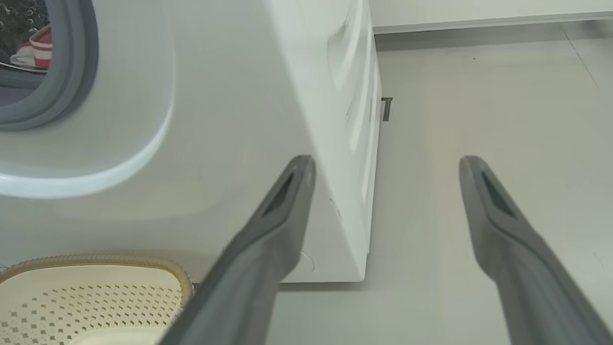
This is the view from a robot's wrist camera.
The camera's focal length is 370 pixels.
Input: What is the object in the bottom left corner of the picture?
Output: It is a cream-colored basket with small holes in it.
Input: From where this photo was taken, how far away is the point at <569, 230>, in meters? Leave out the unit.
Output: 0.477
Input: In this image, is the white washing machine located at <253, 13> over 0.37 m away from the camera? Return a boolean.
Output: False
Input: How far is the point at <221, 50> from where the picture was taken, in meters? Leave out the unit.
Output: 0.265
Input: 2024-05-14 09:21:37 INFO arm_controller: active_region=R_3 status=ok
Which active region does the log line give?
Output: The log line gives the active region as R_3.
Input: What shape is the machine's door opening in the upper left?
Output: It looks round, though only part of it is in view.
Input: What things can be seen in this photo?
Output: Washing machine, basket, floor, gripper fingers
